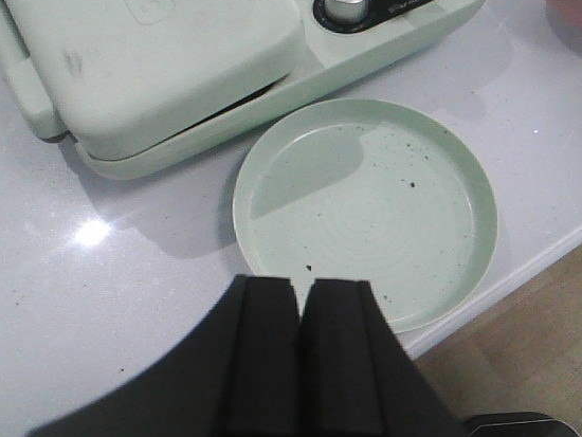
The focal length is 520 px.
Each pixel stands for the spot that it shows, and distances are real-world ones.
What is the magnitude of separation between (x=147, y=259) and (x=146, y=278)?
0.014 meters

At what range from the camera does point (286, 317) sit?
10.1 cm

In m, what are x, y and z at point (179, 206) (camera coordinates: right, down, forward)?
(-0.082, -0.009, 0.384)

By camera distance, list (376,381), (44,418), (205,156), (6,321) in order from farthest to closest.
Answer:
(205,156)
(6,321)
(44,418)
(376,381)

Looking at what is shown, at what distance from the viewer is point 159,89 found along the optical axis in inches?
12.25

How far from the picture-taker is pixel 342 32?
1.240 ft

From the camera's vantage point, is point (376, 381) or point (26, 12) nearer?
point (376, 381)

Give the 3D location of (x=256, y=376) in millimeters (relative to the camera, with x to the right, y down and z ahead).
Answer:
(-5, 25, 83)

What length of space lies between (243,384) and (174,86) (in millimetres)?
262

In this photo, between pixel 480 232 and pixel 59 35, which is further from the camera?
pixel 480 232

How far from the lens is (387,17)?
1.264ft

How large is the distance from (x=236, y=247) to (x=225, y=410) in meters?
0.297

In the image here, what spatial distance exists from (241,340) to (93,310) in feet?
0.950

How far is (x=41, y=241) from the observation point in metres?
0.373

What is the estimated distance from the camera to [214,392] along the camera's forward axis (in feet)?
0.246

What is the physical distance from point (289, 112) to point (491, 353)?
883mm

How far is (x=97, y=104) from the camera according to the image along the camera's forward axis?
1.012 feet

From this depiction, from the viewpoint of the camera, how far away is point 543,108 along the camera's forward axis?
423 millimetres

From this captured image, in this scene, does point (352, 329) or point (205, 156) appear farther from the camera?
point (205, 156)

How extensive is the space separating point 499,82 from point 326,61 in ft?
0.547

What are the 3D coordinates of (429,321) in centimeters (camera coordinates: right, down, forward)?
(8.7, 6.5, 33.0)

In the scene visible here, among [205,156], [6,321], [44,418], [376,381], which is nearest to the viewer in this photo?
[376,381]

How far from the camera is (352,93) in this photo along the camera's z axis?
16.82 inches
